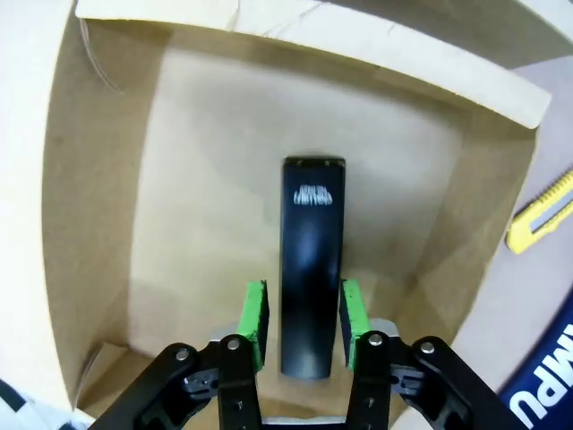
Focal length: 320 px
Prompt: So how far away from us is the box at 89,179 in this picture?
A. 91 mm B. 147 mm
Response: B

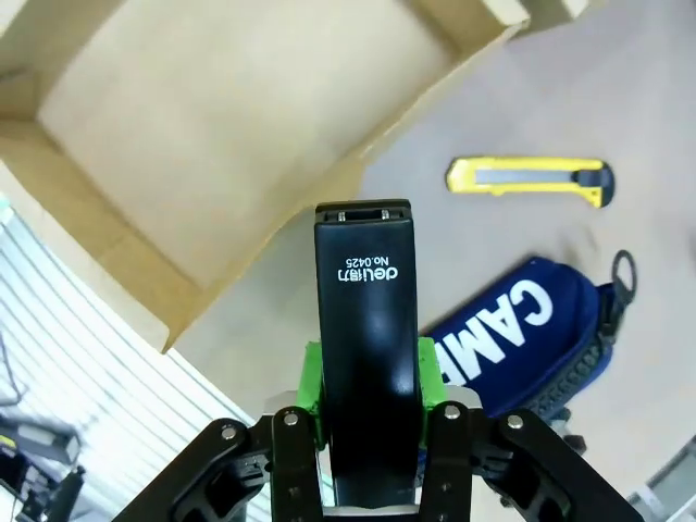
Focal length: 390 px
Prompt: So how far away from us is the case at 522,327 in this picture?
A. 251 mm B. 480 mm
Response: A

